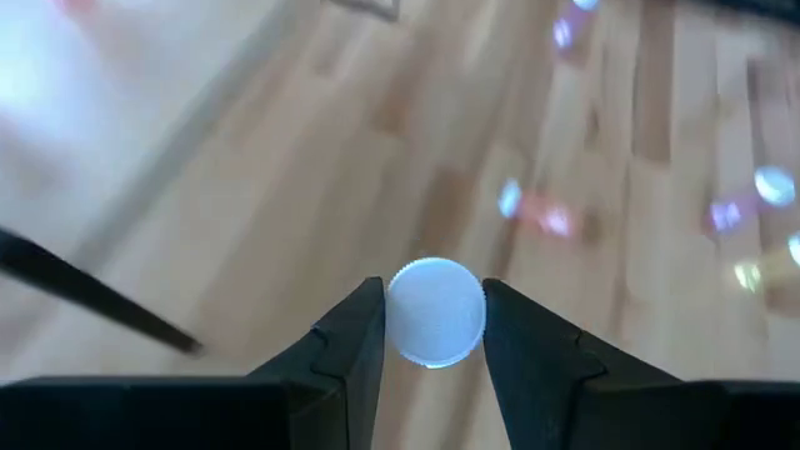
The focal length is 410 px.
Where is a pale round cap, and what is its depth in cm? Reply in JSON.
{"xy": [434, 293], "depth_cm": 9.9}
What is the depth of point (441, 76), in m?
0.429
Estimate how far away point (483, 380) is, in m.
0.300
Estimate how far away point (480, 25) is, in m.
0.472
